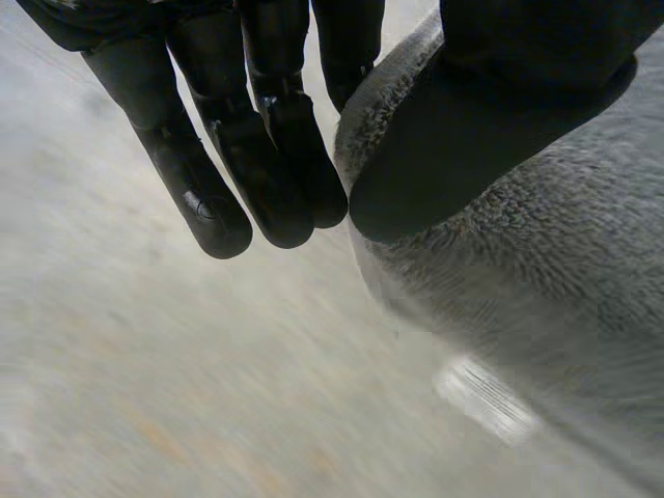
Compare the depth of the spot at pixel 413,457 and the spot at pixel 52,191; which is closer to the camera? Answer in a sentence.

Between the spot at pixel 413,457 and the spot at pixel 52,191, the lens is nearest to the spot at pixel 413,457.

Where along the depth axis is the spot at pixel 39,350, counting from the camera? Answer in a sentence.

The spot at pixel 39,350 lies at roughly 0.552 m from the camera.

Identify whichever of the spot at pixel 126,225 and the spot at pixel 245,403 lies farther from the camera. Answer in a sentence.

Out of the spot at pixel 126,225 and the spot at pixel 245,403, the one further from the camera is the spot at pixel 126,225.

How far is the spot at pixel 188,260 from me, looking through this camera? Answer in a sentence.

As far as I can tell, the spot at pixel 188,260 is 0.597 m from the camera.

